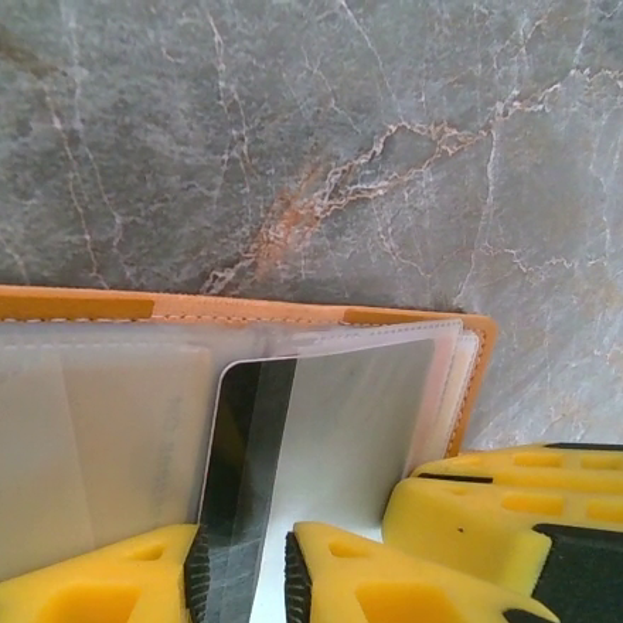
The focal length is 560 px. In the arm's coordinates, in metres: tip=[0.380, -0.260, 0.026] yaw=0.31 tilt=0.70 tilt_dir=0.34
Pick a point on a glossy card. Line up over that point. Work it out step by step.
Glossy card: at (251, 455)
Spot straight below the gripper: (222, 528)
Error right in the image ≈ 0.007 m
Error up in the image ≈ 0.012 m
Image right, in the arm's axes = (cos(yaw), sin(yaw)) = (cos(0.31), sin(0.31)) = (0.952, 0.305)
Image up, in the arm's axes = (-sin(yaw), cos(yaw)) = (-0.305, 0.952)
Move = error right * image right + error up * image up = 0.007 * (0.952, 0.305) + 0.012 * (-0.305, 0.952) = (0.003, 0.014) m
New position = tip + move = (0.380, -0.260) + (0.003, 0.014) = (0.383, -0.246) m
Length of the move = sqrt(0.003^2 + 0.014^2) = 0.014 m
Lined up to begin with (within 0.02 m)? 0.014 < 0.02, so yes
